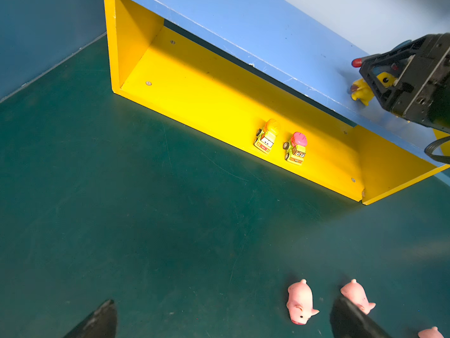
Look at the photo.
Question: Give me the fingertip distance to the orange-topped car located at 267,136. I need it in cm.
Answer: 28.8 centimeters

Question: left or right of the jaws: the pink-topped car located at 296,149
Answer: right

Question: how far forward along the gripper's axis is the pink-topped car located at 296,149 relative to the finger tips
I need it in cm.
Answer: 28.3 centimeters

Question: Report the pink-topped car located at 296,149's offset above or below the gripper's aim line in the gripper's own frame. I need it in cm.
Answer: down: 3.2 centimeters

